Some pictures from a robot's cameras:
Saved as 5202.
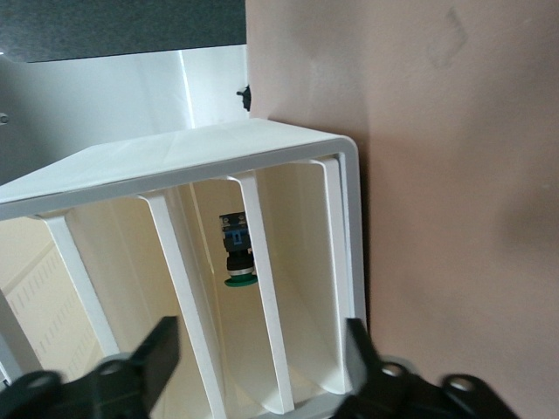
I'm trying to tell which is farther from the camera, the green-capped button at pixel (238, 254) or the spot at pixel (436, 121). The green-capped button at pixel (238, 254).
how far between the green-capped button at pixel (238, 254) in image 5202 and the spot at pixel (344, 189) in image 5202 Approx. 14 centimetres.
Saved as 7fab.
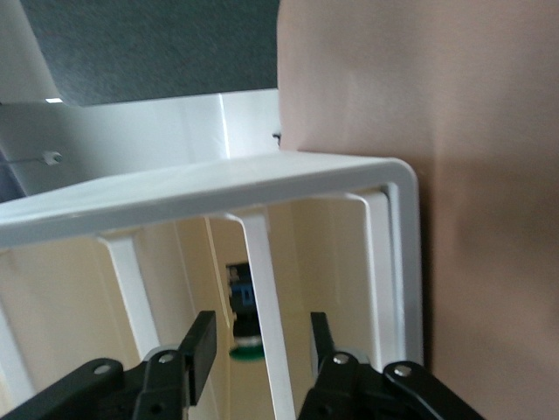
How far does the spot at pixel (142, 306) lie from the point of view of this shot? Approx. 17 centimetres.
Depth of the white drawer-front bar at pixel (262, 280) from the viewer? Approx. 18 centimetres.
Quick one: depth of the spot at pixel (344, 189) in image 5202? Approx. 27 centimetres.
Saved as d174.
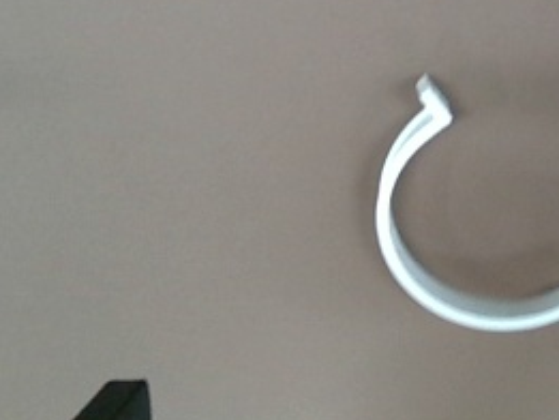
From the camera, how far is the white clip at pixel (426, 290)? Approx. 54 centimetres.
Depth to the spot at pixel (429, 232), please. Approx. 54 centimetres.
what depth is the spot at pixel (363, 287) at Approx. 57 centimetres.
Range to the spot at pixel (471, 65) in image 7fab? Approx. 14 centimetres.
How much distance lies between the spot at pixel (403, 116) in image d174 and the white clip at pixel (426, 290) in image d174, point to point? Approx. 12 centimetres.
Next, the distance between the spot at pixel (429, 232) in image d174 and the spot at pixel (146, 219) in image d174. Approx. 18 centimetres.
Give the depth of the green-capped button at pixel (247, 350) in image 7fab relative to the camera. Approx. 27 centimetres.
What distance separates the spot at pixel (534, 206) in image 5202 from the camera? Approx. 14 centimetres.
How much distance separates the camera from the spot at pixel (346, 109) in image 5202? Approx. 28 centimetres.
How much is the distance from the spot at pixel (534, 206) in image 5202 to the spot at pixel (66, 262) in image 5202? Approx. 27 centimetres.
